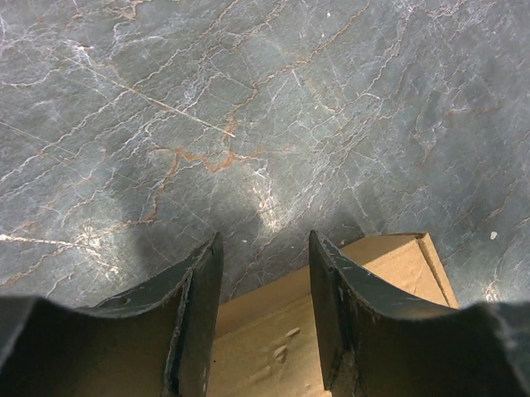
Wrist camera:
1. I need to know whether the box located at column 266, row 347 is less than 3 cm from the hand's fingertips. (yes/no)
No
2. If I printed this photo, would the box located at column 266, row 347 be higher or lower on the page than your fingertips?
Lower
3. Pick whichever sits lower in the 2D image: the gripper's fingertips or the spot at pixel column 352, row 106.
The gripper's fingertips
